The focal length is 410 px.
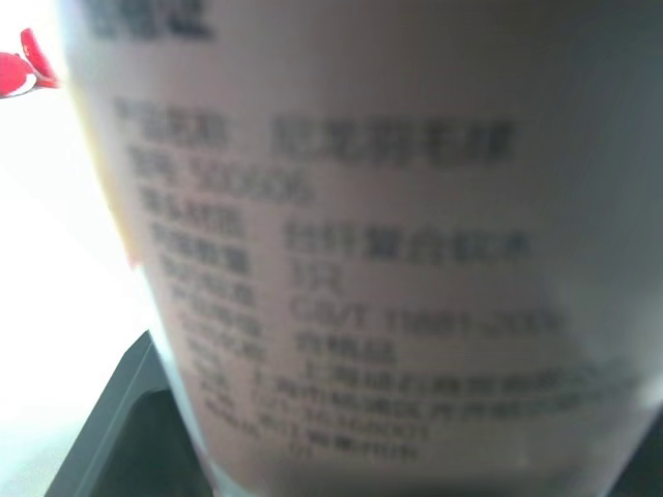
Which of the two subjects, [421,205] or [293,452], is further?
[293,452]

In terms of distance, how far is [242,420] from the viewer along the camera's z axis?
0.062 m

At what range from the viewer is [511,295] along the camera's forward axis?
1.72 inches

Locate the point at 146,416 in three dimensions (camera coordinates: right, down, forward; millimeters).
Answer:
(-29, 26, 62)

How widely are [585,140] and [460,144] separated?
0.011m

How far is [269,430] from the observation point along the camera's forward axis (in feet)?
0.201

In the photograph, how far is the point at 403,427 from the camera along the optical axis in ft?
0.181

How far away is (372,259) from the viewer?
0.142ft

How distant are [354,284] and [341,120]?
18mm

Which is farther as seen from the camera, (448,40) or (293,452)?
(293,452)

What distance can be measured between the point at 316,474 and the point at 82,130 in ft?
0.196

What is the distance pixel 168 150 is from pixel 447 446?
0.053 meters

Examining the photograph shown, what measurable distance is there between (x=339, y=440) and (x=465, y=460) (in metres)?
0.019

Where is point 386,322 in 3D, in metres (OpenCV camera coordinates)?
(0.006, 0.009, 0.047)

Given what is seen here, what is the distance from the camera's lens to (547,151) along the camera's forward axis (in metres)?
0.037

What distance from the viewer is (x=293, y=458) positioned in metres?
0.063

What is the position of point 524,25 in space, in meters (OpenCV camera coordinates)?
(0.016, -0.018, 0.033)

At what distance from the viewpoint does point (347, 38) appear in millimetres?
34

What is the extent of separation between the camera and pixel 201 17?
3.6cm

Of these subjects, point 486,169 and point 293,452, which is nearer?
point 486,169
